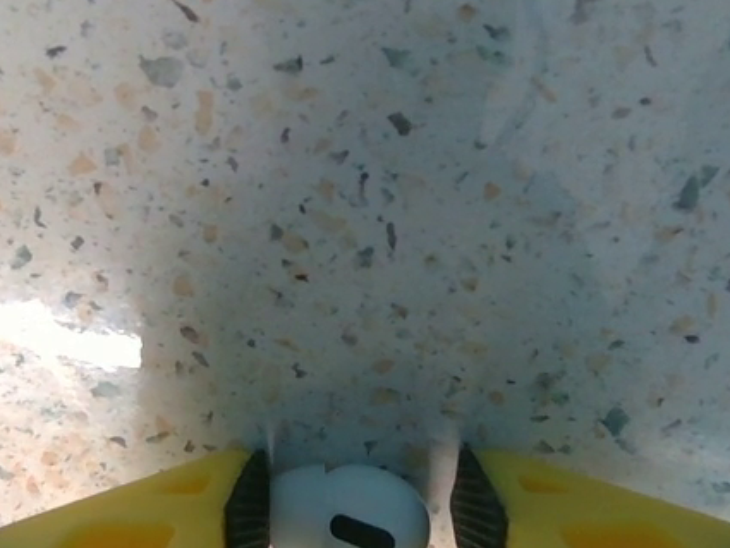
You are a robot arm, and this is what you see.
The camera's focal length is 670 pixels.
* **the spot at (179, 514) range from camera:** 7.2 cm
* **deeper of the spot at (541, 131) and the spot at (6, 495):** the spot at (6, 495)
* **the spot at (35, 133) depth from viewpoint:** 7.7 cm
* **the spot at (6, 495) ↔ the spot at (541, 131) distance:** 8.9 cm
* **camera range to the spot at (423, 389):** 8.9 cm
* **depth of the spot at (179, 67):** 7.3 cm
* **the spot at (243, 339) depth:** 8.7 cm
* **spatial distance the spot at (243, 339) to the spot at (179, 514):** 2.3 cm
